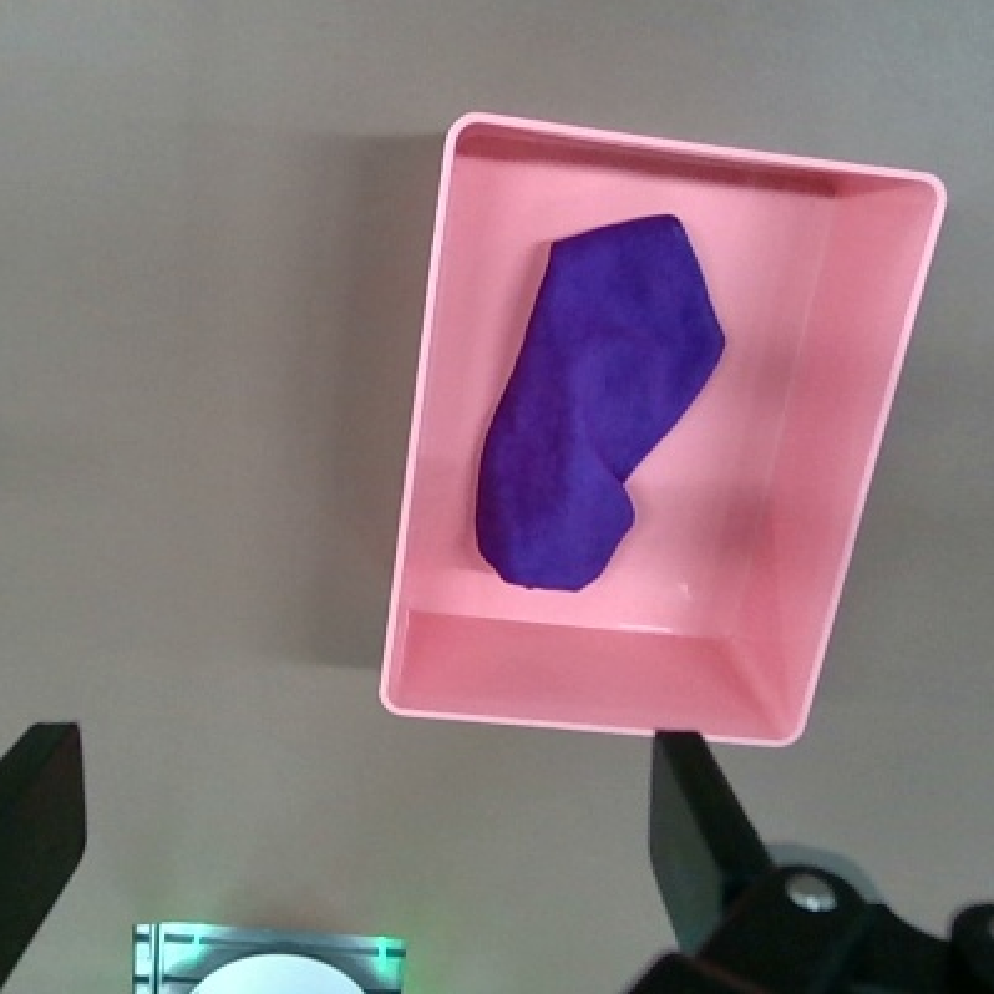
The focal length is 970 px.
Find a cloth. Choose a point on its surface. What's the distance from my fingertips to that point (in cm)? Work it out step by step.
Where the fingertips would meet: pixel (378, 751), depth ≈ 16.4 cm
Cloth: pixel (599, 397), depth ≈ 55.6 cm
Ahead = object depth − fingertip depth = 55.6 − 16.4 = 39.2 cm
Right of the fingertips ≈ 10.1 cm
Down from the fingertips ≈ -6.1 cm
Distance = √(ahead² + right² + down²) = √(39.2² + 10.1² + (-6.1)²) = 40.9 cm
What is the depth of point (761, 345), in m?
0.578
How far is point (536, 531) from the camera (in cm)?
56.2
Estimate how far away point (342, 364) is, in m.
0.574
